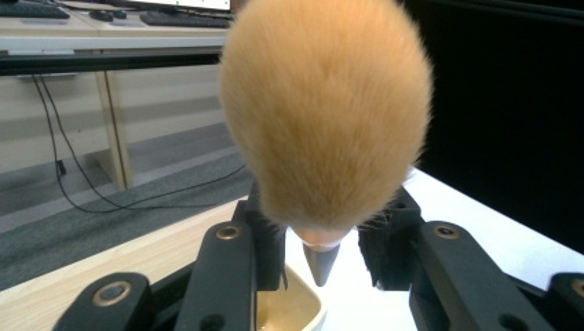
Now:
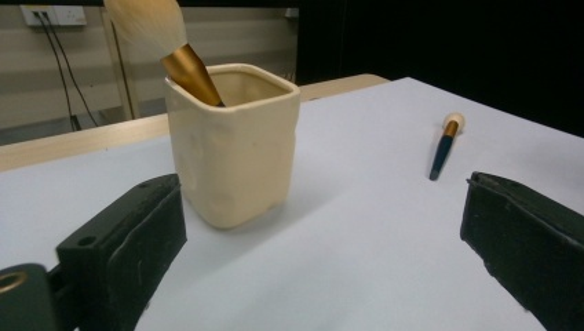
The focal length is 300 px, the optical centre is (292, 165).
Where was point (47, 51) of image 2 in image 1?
[35, 100]
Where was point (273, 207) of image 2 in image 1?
out of view
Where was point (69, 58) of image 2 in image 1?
[57, 105]
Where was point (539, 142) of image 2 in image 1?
[528, 255]
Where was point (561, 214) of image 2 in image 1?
on the gripper
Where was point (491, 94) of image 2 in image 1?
[475, 159]
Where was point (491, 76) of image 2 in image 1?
[475, 143]
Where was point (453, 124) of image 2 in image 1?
hidden
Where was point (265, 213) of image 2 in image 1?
out of view
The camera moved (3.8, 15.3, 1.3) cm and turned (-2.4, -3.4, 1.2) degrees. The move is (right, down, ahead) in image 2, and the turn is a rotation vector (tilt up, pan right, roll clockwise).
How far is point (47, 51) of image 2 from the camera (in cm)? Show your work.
Same point in image 1: (35, 100)
Lens distortion: small
With the camera's turn undone = (35, 100) rotated by (2.4, 3.4, -1.2) degrees = (61, 95)
Shift in y = 95 − 51 = 44 px
Pixels from centre = 95 − 165 = -70 px
Depth = (focal length × move down − pixels from centre × move ahead) ÷ shift = (300 × 15.3 − (-70) × 1.3) ÷ 44 = (4590 − (-91)) ÷ 44 = 4681 ÷ 44 = 106.4 cm
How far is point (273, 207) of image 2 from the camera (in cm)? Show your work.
Same point in image 1: out of view, so can't triangulate
Estimated depth ≈ 26.8 cm
